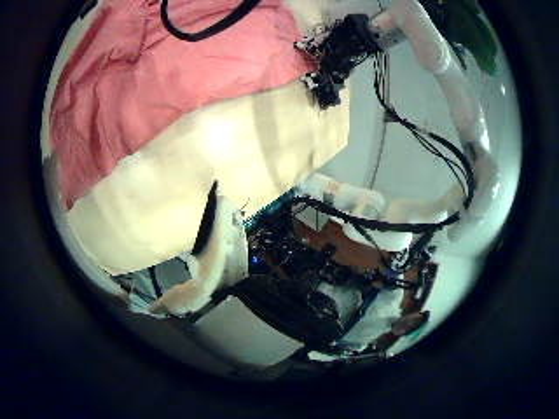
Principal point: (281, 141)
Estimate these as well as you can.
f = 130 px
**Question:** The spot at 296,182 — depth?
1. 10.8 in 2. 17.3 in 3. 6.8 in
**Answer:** 2.

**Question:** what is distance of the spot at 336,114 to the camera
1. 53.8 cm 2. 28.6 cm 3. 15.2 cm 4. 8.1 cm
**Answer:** 1.

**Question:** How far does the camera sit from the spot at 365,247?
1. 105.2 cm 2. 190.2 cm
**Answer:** 1.

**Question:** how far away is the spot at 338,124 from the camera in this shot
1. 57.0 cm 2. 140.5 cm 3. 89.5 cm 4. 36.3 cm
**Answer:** 1.

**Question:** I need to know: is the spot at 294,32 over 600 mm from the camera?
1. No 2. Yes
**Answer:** 1.

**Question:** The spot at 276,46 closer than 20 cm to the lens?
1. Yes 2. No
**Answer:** 2.

